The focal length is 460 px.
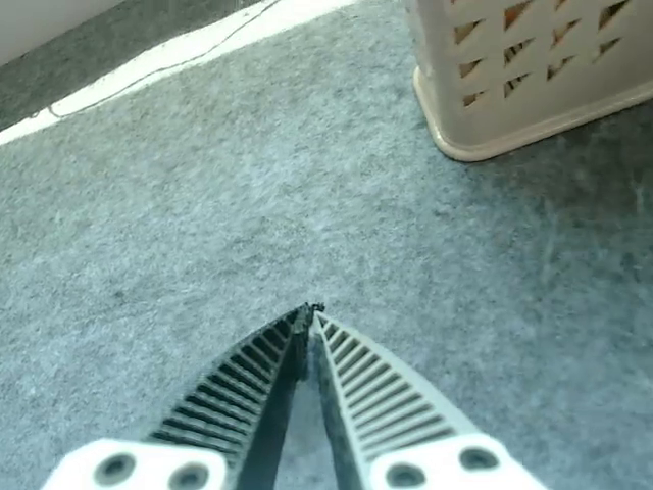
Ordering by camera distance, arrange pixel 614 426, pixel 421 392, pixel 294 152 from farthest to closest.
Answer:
pixel 294 152 > pixel 614 426 > pixel 421 392

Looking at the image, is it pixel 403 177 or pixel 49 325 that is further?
pixel 49 325

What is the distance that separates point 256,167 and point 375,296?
0.339ft

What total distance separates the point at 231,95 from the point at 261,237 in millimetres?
111

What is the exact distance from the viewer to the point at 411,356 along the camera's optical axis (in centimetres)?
17.2

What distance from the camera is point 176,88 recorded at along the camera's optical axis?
31.1cm

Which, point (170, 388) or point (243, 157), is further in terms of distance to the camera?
point (243, 157)

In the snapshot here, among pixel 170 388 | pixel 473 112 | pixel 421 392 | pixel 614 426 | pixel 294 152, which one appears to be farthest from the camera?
pixel 294 152

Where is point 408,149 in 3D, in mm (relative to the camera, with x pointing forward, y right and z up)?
(218, 39, 45)

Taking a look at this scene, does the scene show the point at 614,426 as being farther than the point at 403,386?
Yes

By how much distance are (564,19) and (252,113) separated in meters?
0.171

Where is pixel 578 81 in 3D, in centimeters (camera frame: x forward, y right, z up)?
(17.3, 9.4, 6.2)

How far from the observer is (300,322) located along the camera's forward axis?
129 mm

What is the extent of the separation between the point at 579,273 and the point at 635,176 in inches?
1.76

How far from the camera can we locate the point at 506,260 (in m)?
0.176

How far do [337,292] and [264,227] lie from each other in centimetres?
5.4

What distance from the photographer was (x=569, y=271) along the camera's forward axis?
16.6 centimetres

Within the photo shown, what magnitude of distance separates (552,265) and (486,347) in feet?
0.128

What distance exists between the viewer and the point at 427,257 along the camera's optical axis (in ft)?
0.618

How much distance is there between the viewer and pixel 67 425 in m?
0.214

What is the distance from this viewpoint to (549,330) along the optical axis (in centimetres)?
15.9

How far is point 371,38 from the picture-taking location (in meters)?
0.265

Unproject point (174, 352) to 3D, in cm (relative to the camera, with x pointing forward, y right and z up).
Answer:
(21.1, -6.9, -4.9)
